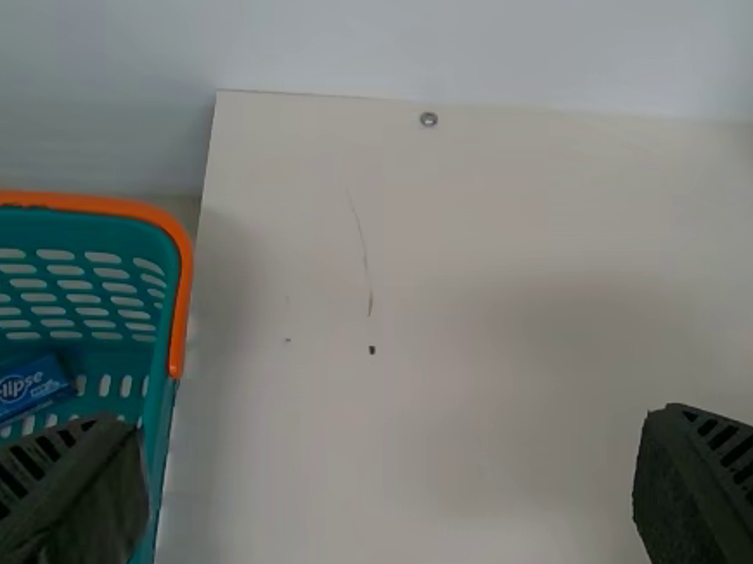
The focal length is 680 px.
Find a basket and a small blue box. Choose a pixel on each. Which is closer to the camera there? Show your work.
Basket: at (0, 279), depth ≈ 49.6 cm
Small blue box: at (32, 386), depth ≈ 55.5 cm
Compare the depths: 49.6 < 55.5
Answer: basket
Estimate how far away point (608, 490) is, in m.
0.449
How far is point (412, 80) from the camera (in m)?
0.548
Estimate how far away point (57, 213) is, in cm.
43.9
